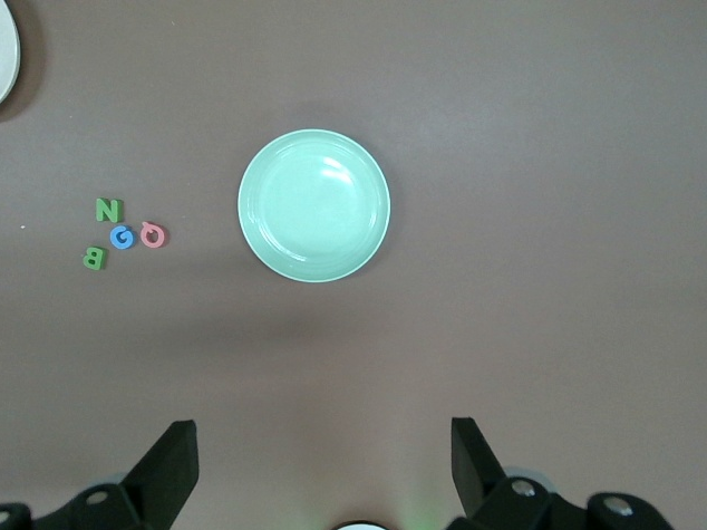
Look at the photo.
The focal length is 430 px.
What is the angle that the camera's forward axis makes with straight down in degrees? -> 10 deg
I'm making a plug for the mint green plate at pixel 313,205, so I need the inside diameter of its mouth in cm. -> 18.7 centimeters
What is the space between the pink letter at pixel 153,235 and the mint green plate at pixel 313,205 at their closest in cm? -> 11.1 centimeters
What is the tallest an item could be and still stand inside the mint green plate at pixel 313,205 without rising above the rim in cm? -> 2.1 centimeters
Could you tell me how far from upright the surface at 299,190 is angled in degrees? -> 89 deg
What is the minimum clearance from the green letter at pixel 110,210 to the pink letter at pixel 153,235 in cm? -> 2.9 centimeters
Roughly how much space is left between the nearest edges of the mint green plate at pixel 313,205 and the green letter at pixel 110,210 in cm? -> 16.8 centimeters
